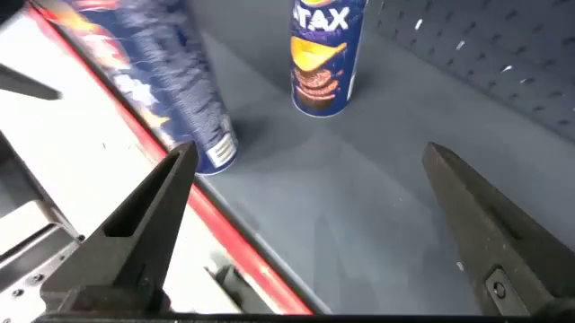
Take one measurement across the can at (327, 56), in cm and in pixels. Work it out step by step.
Real size ~ 5.7 cm
Opposite edges: (291, 52), (356, 60)
Apparent size = sqrt((356 - 291)**2 + (60 - 52)**2) = 65 px
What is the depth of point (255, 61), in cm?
37.3
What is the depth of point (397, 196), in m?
0.276
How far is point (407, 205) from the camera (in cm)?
27.2
